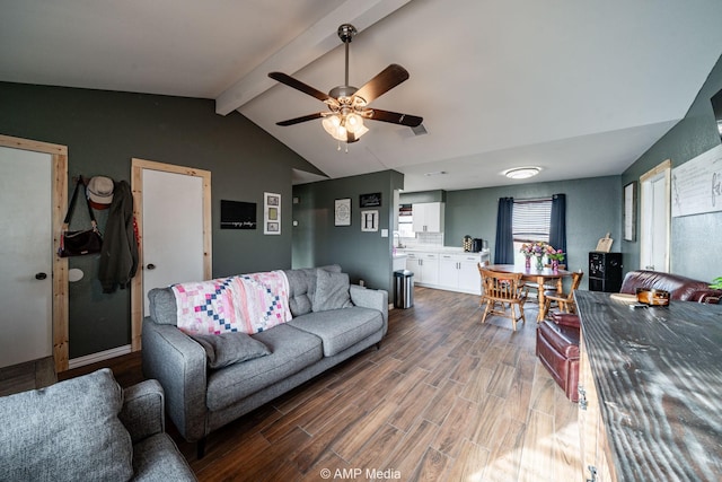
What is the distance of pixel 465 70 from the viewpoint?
2.37 m

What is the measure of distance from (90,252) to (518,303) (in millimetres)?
4879

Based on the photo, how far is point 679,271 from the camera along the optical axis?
7.54ft

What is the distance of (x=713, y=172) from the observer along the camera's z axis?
6.19ft

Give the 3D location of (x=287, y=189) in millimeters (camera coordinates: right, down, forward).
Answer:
(-1239, -870, 4352)

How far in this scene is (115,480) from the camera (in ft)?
2.73

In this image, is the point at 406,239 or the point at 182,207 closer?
the point at 182,207

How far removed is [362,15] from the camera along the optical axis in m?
1.89

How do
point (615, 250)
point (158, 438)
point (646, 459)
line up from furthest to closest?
point (615, 250), point (158, 438), point (646, 459)

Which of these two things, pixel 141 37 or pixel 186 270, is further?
pixel 186 270

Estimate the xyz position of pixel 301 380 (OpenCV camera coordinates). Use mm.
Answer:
(-466, 1100, 2041)

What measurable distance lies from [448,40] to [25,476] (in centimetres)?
318

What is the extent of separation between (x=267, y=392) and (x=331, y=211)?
3784 mm

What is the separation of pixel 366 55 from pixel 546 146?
2.32 m

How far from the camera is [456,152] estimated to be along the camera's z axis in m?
3.49

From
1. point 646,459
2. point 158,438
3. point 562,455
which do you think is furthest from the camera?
point 562,455

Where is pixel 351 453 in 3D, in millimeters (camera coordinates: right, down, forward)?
(-57, 1265, 1548)

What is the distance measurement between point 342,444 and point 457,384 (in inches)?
44.6

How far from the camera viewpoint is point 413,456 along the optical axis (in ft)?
5.02

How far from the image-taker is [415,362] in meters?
2.60

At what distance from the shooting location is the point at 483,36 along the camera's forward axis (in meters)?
2.08

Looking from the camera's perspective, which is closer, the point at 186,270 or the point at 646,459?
the point at 646,459

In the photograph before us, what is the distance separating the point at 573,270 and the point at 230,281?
5.84m
